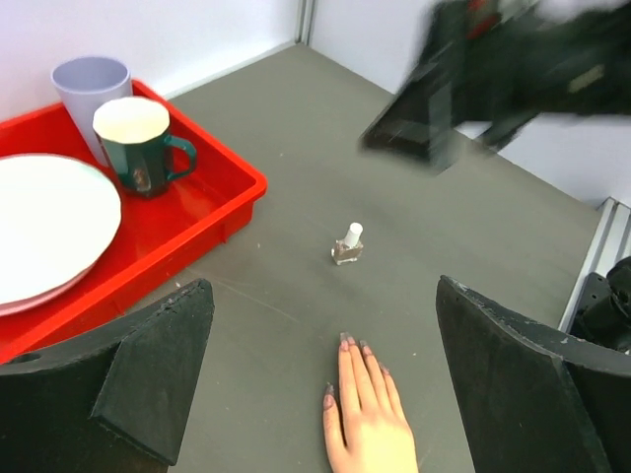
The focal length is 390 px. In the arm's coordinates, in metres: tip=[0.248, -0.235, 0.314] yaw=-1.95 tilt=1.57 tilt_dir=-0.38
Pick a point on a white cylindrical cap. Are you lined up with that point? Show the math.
White cylindrical cap: pixel (351, 238)
Where the gripper would land, going straight down: (279, 448)
Offset right in the picture ≈ 0.070 m
Offset up in the picture ≈ 0.228 m
Picture right, in the arm's axes = (cos(yaw), sin(yaw)) = (cos(-1.95), sin(-1.95)) = (-0.370, -0.929)
Picture up, in the arm's axes = (-sin(yaw), cos(yaw)) = (0.929, -0.370)
Move = offset right * picture right + offset up * picture up = 0.070 * (-0.370, -0.929) + 0.228 * (0.929, -0.370) = (0.186, -0.149) m
Goal = tip + move = (0.248, -0.235) + (0.186, -0.149) = (0.434, -0.384) m
Length of the move = sqrt(0.186^2 + (-0.149)^2) = 0.238 m
Lined up (within 0.02 m)? 0.238 >= 0.02, so no
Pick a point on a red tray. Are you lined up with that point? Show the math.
Red tray: pixel (150, 231)
Where the gripper would land, going straight down: (279, 448)
Offset right in the picture ≈ -0.188 m
Offset up in the picture ≈ 0.244 m
Picture right, in the arm's axes = (cos(yaw), sin(yaw)) = (cos(-1.95), sin(-1.95)) = (-0.370, -0.929)
Picture up, in the arm's axes = (-sin(yaw), cos(yaw)) = (0.929, -0.370)
Move = offset right * picture right + offset up * picture up = -0.188 * (-0.370, -0.929) + 0.244 * (0.929, -0.370) = (0.296, 0.084) m
Goal = tip + move = (0.248, -0.235) + (0.296, 0.084) = (0.544, -0.151) m
Length of the move = sqrt(0.296^2 + 0.084^2) = 0.308 m
Lined up (within 0.02 m)? 0.308 >= 0.02, so no
